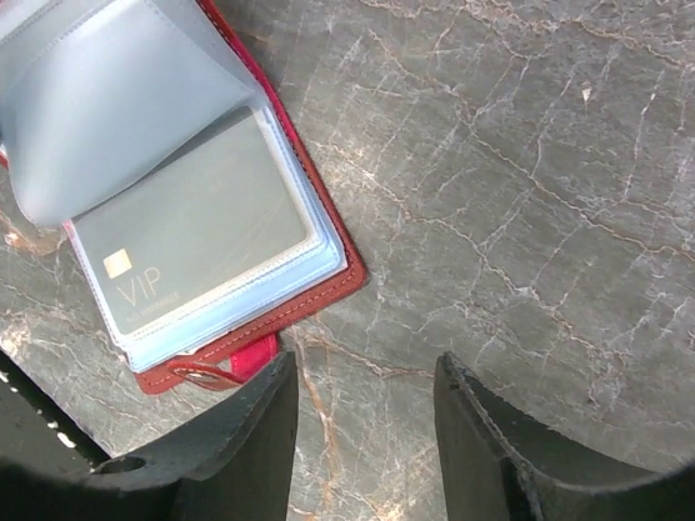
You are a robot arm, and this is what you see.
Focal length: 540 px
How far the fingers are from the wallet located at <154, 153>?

11.0 centimetres

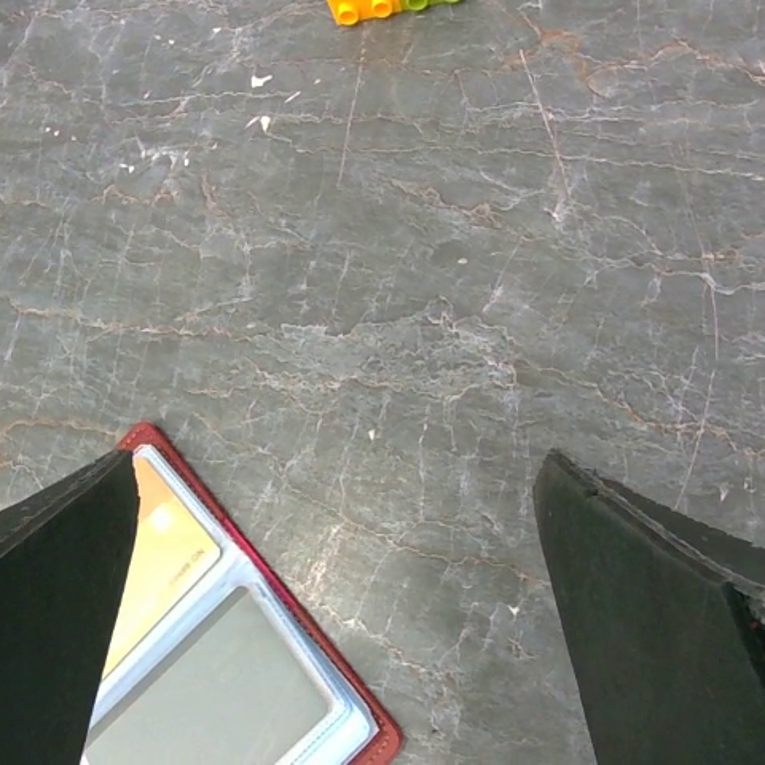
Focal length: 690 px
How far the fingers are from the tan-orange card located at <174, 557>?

13.5 centimetres

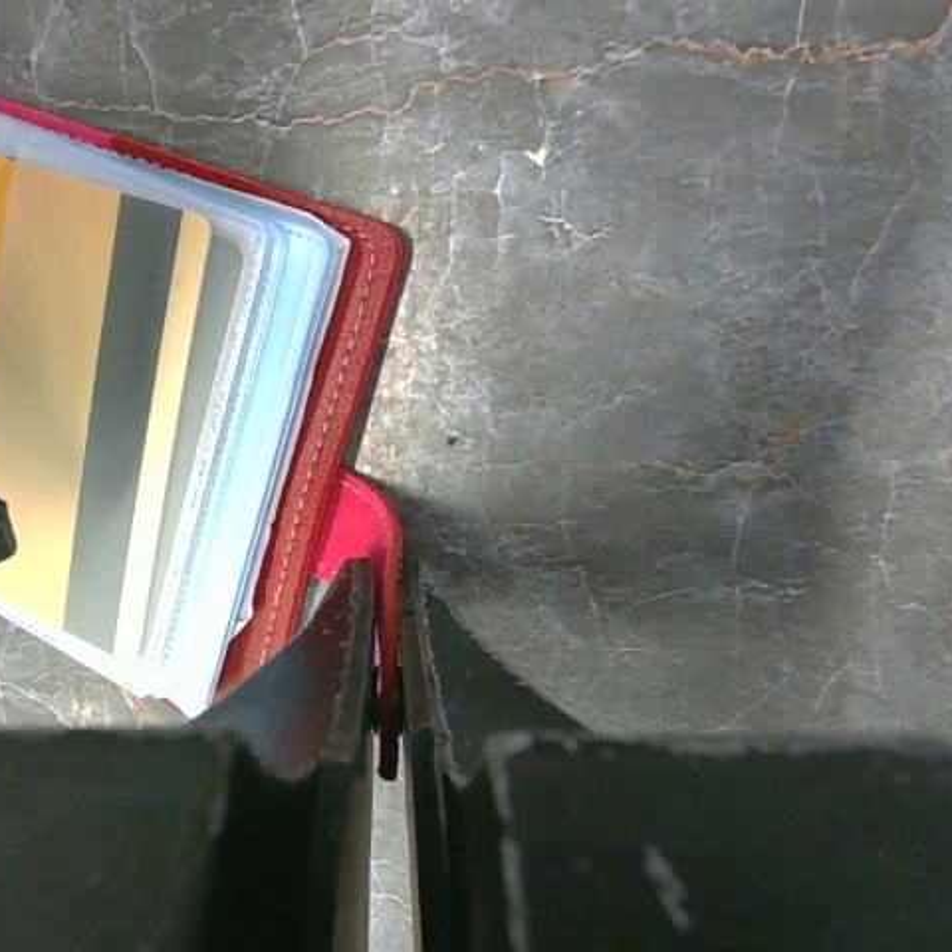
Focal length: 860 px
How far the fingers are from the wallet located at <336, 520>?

1.4 centimetres

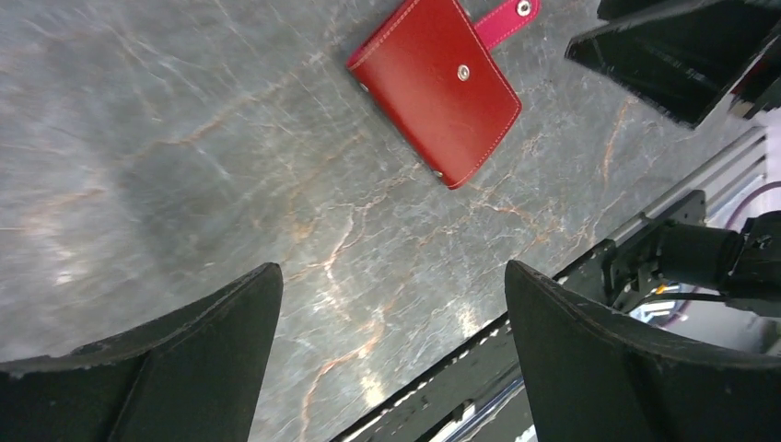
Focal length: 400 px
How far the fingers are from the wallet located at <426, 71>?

13.4 centimetres

